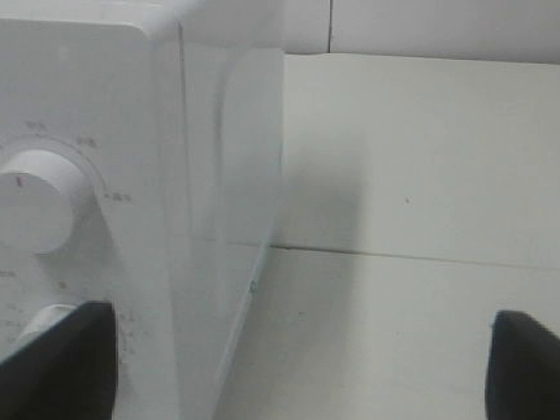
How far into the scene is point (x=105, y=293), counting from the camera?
283 mm
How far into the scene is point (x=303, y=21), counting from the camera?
966 mm
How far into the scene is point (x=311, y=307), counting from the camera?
479 mm
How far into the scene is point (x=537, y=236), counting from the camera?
561 mm
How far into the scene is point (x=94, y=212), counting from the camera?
264 mm
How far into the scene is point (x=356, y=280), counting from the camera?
508 mm
